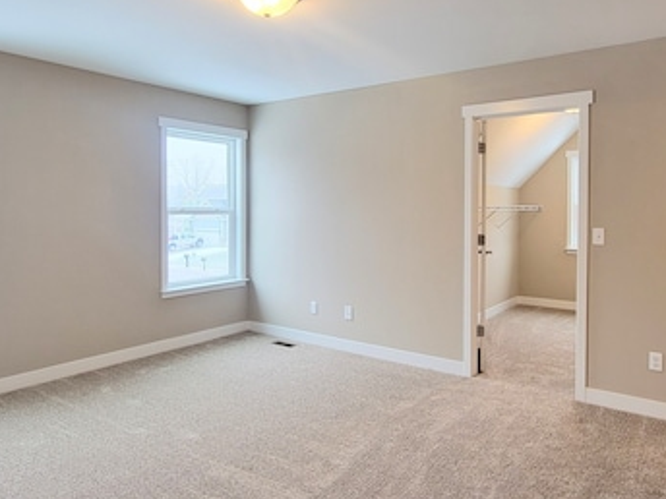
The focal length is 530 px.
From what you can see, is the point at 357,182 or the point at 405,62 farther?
the point at 357,182

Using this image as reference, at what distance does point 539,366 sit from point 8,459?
12.7ft

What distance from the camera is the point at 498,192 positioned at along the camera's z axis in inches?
269

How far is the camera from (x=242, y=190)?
18.6ft

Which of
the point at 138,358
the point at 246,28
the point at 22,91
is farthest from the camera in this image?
the point at 138,358

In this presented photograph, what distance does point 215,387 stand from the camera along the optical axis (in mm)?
4041

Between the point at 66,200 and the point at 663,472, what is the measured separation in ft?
14.3

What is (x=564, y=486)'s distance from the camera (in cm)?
265

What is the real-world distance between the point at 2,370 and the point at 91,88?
2.29 metres

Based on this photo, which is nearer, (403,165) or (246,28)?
(246,28)

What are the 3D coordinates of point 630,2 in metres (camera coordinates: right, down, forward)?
(1.60, -1.34, 2.77)

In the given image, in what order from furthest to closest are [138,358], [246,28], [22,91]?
[138,358] → [22,91] → [246,28]

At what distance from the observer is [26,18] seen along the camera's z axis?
3088 millimetres

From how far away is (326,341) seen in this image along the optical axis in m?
5.17

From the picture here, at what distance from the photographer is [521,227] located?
7469 millimetres

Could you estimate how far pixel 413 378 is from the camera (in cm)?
428

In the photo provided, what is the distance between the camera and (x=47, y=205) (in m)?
4.12

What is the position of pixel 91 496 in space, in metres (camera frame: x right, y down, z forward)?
(-1.14, 1.16, 2.58)

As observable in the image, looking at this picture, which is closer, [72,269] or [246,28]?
[246,28]

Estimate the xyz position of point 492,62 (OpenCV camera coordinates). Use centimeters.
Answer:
(121, -143, 394)

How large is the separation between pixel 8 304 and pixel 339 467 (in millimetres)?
2760

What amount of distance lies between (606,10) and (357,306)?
307 cm

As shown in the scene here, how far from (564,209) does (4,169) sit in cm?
639
